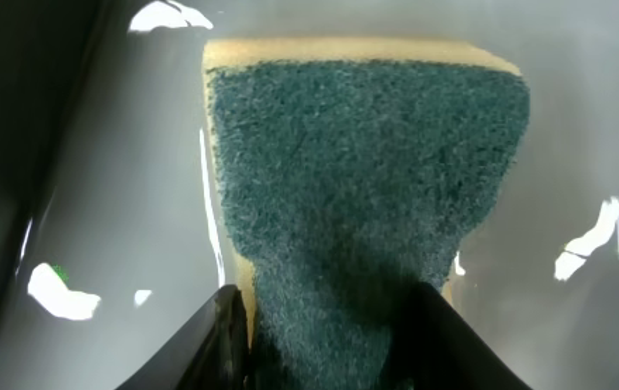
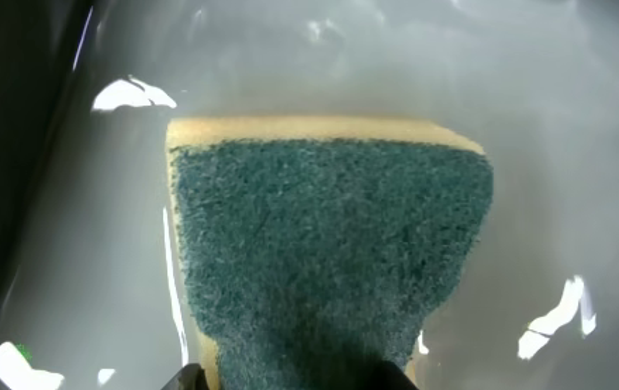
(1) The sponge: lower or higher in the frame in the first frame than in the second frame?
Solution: higher
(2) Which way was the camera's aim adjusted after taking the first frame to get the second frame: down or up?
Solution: up
